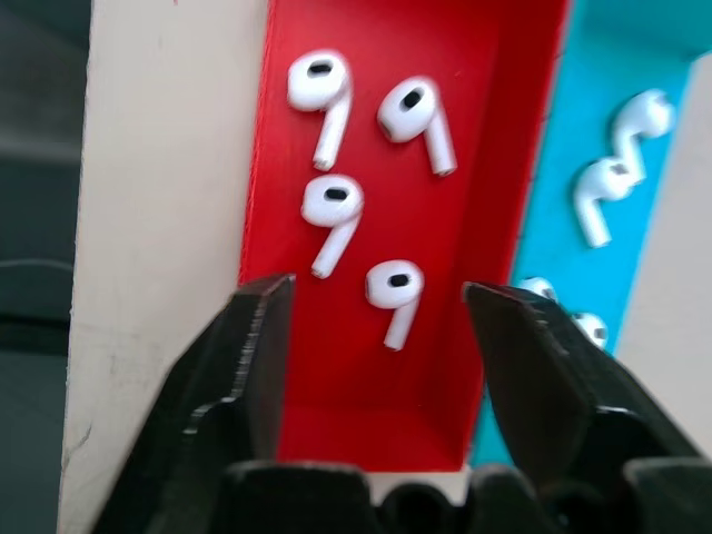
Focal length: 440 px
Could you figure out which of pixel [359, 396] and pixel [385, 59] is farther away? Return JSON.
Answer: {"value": "pixel [359, 396]"}
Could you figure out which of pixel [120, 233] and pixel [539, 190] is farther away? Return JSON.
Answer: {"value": "pixel [539, 190]"}
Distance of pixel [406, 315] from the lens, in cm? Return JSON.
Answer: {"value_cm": 14.8}
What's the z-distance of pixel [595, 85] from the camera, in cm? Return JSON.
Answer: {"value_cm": 14.9}
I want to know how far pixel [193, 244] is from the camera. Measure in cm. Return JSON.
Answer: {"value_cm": 13.7}
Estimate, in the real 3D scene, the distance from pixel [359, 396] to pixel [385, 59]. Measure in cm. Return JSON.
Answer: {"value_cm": 11.1}
